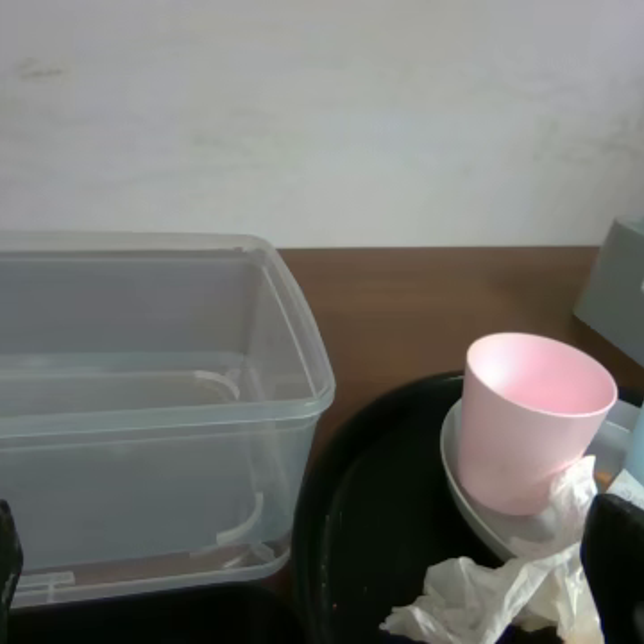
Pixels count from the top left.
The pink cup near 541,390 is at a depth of 13.4 inches.
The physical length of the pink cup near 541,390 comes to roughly 4.0 inches.
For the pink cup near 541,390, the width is 2.6 inches.
